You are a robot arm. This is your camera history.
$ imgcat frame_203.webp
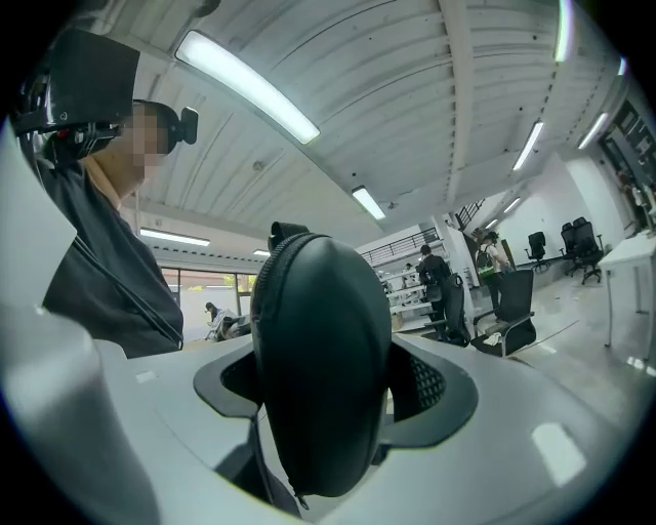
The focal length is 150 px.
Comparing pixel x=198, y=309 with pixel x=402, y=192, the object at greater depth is pixel x=198, y=309.
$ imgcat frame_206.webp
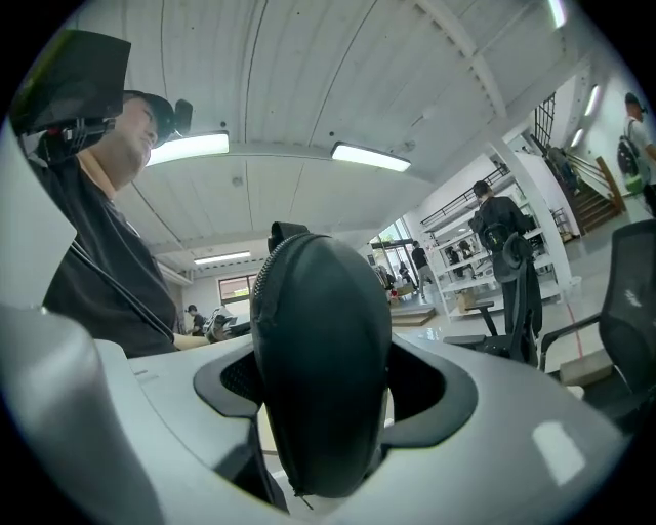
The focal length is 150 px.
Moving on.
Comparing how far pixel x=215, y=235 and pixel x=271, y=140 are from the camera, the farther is pixel x=215, y=235.
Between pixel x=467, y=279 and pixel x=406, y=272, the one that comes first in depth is pixel x=467, y=279.
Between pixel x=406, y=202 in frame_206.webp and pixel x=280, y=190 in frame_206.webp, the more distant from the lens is pixel x=406, y=202 in frame_206.webp.
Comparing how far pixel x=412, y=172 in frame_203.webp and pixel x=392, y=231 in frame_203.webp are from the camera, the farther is pixel x=392, y=231 in frame_203.webp.
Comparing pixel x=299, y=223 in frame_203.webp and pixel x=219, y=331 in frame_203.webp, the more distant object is pixel x=299, y=223 in frame_203.webp.
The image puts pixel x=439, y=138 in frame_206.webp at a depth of 1.77 m.
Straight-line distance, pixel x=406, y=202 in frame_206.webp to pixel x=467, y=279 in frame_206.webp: 2.38 m.
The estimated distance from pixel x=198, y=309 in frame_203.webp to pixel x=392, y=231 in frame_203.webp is 5.90 m.
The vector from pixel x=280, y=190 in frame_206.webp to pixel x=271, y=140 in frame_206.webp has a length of 0.85 m.
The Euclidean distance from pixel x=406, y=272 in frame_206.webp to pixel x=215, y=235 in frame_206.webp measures 6.59 m.
